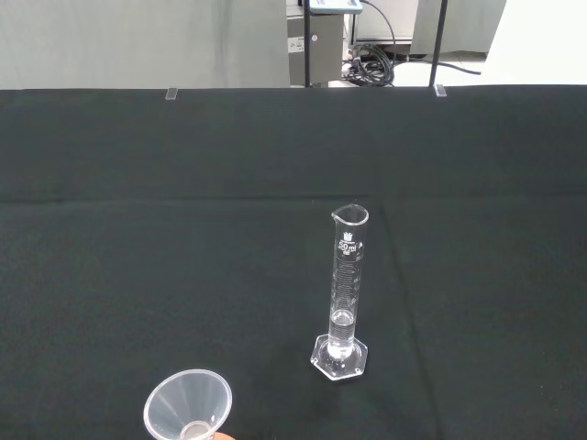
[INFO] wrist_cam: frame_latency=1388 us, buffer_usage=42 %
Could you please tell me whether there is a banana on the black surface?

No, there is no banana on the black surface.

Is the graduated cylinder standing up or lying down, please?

Standing upright.

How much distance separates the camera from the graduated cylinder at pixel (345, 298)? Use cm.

52.6 cm

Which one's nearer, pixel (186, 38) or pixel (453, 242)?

Pixel (453, 242)

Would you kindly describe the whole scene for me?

A clear graduated cylinder with a hexagonal base stands on a surface covered in black cloth. A translucent funnel-shaped item is near the bottom edge, with a bit of orange beside it. In the background there are pale panels, a grey box-like object and a coil of dark cable.

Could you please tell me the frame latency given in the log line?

The frame latency given is 1388 us.

